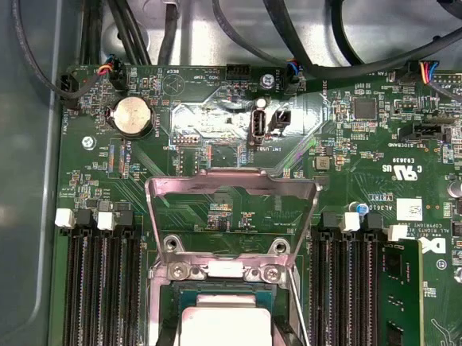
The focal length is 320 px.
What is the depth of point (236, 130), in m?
0.167
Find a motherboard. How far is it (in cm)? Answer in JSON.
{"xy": [376, 138], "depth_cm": 16.4}
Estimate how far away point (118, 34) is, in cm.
18.8
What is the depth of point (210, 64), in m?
0.184
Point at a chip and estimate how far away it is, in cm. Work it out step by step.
Pixel: (365, 106)
Opposite edges: (354, 108), (375, 108)
Apparent size = 375 − 354 = 21 px
Actual size ≈ 1.1 cm
Distance from the camera = focal length × actual size / apparent size = 320 × 1.1 / 21 = 16.8 cm
